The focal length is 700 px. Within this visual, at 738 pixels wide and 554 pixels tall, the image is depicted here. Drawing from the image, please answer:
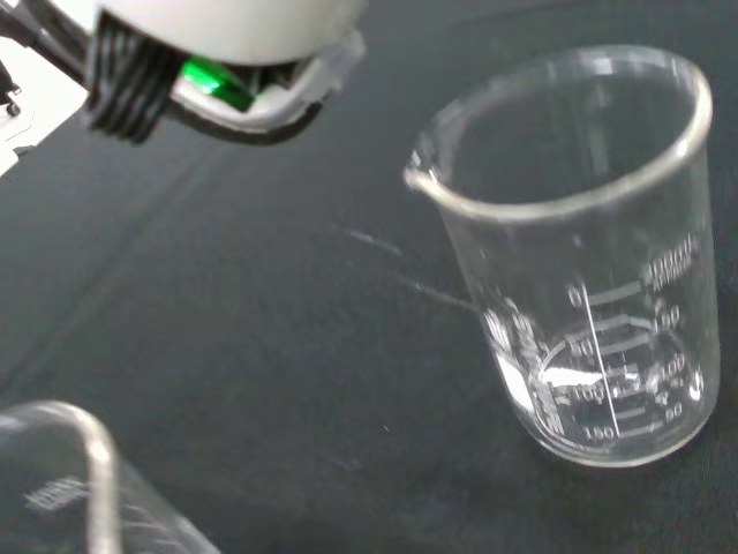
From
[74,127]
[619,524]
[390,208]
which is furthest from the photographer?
[74,127]

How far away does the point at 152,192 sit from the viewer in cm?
46.5

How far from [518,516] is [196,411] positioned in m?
0.144

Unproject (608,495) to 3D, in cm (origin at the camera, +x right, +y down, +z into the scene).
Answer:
(6.8, 6.3, 20.4)

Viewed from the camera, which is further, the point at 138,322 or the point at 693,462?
the point at 138,322

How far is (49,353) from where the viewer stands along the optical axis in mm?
365

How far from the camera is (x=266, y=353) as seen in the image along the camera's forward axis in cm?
30.4

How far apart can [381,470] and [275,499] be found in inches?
1.55

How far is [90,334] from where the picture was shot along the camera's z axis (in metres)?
0.365

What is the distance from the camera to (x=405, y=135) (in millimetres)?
398

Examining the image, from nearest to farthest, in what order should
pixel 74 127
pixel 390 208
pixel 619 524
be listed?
pixel 619 524
pixel 390 208
pixel 74 127

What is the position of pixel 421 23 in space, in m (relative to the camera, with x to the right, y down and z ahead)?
(0.035, -0.183, 0.509)

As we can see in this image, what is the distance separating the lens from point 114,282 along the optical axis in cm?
39.5

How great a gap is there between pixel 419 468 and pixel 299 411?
2.32 inches

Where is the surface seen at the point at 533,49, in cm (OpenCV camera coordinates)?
(9.5, -13.5, 41.7)

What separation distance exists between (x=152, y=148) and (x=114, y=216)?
8.4 cm

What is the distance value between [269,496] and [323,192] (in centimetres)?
18.6

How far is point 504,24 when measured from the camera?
45.7cm

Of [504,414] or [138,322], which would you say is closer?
[504,414]

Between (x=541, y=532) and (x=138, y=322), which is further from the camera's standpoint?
(x=138, y=322)

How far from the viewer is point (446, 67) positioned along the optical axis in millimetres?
441

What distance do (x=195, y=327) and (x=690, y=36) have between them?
0.289m

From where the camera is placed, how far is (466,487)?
22.2 centimetres
